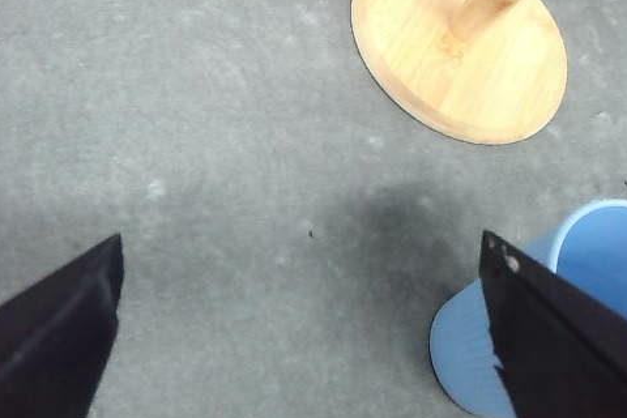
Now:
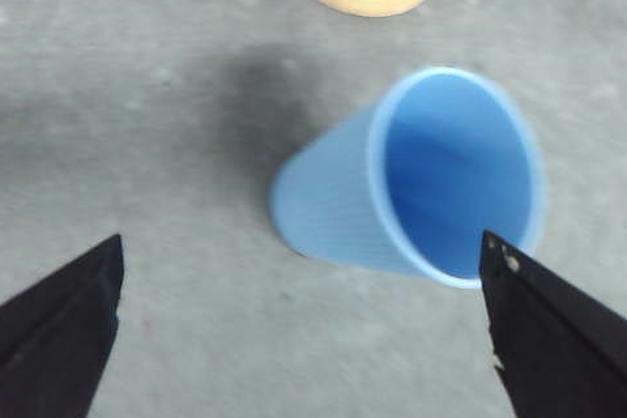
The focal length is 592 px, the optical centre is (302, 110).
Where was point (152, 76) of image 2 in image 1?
[296, 229]
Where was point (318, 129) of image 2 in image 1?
[465, 268]
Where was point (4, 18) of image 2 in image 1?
[164, 189]
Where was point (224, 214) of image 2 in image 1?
[383, 371]
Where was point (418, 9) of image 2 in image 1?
[547, 130]
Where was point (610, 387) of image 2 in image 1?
on the gripper
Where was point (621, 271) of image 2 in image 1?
out of view
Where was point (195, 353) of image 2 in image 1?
out of view
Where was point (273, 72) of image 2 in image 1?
[411, 212]
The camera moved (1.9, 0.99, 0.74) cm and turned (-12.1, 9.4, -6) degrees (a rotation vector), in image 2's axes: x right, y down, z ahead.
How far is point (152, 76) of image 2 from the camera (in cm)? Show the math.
In image 1: (296, 229)
Lens distortion: small
Corrected for the turn = (296, 229) rotated by (12.1, -9.4, 6) degrees = (193, 97)
Shift in x = 193 - 152 = 41 px
Pixels from centre = 193 - 302 = -109 px
Depth = (focal length * move right - pixels from centre * move ahead) / shift = (592 * 1.9 - (-109) * 0.74) / 41 = (1124.8 - (-80.66)) / 41 = 1205.46 / 41 = 29.4 cm
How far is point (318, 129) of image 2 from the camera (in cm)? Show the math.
In image 1: (465, 268)
Lens distortion: small
Corrected for the turn = (465, 268) rotated by (12.1, -9.4, 6) degrees = (350, 147)
Shift in x = 350 - 318 = 32 px
Pixels from centre = 350 - 302 = 48 px
Depth = (focal length * move right - pixels from centre * move ahead) / shift = (592 * 1.9 - 48 * 0.74) / 32 = (1124.8 - 35.52) / 32 = 1089.28 / 32 = 34.0 cm
